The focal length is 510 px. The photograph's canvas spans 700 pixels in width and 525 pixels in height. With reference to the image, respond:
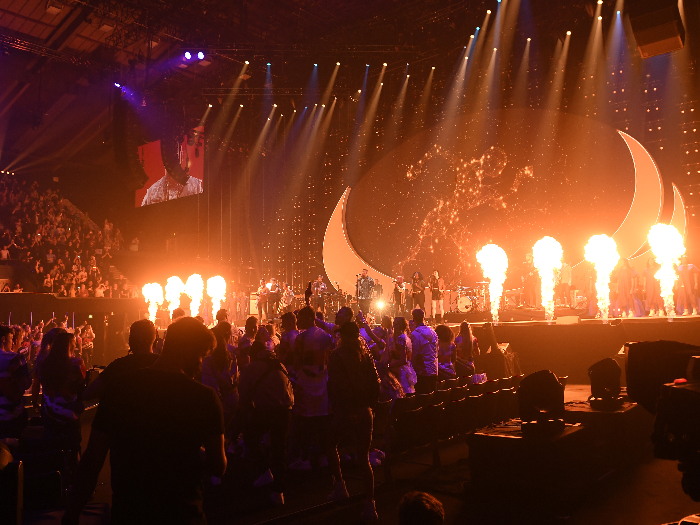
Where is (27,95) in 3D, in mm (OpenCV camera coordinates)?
(-13186, -6854, 21400)

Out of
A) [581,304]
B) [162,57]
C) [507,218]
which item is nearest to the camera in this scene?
[581,304]

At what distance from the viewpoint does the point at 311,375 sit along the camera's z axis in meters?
5.28

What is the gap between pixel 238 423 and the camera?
18.3 ft

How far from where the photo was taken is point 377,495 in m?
4.95

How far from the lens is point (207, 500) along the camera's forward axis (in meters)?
4.96

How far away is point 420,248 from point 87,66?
42.4 feet

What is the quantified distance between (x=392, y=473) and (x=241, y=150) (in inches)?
745

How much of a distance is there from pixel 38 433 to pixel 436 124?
16.9 m

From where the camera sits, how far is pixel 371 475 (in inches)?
171

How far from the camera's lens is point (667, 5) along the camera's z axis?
275 inches

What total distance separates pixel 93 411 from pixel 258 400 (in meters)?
5.26

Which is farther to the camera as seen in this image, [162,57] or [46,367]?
[162,57]

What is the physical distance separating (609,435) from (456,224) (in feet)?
43.1

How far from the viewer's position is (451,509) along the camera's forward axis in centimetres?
447

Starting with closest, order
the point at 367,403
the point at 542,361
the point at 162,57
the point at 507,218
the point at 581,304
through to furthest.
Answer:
the point at 367,403
the point at 542,361
the point at 581,304
the point at 507,218
the point at 162,57

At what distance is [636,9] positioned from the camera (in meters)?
7.32

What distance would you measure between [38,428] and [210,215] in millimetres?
20990

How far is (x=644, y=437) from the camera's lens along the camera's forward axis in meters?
5.96

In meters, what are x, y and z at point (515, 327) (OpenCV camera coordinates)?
(3.86, 1.52, 11.75)

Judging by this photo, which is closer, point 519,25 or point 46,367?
point 46,367

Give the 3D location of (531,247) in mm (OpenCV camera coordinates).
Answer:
(5875, -488, 16340)

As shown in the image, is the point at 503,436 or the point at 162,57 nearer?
the point at 503,436
